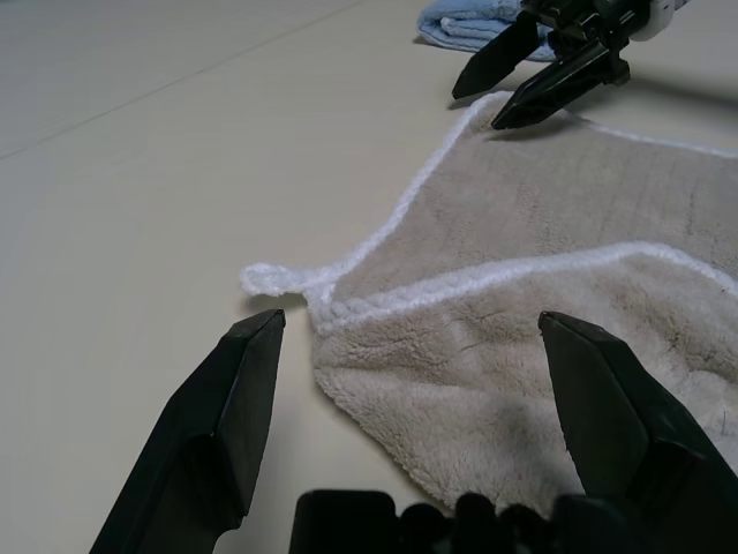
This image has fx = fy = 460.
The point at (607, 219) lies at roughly 26.3 cm from the camera.
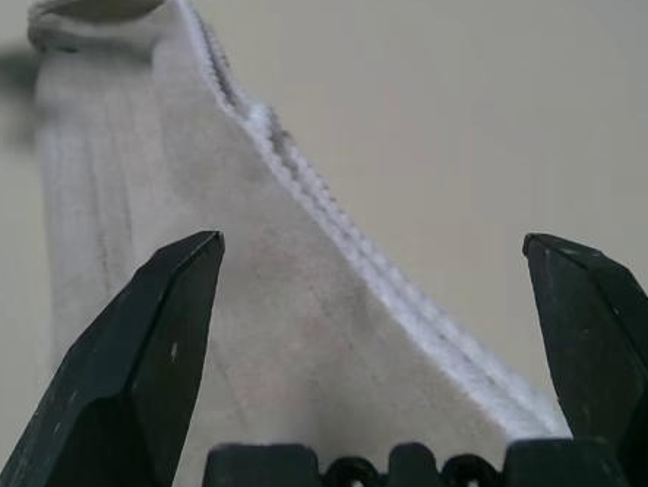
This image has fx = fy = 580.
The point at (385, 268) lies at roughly 20.5 cm from the camera.
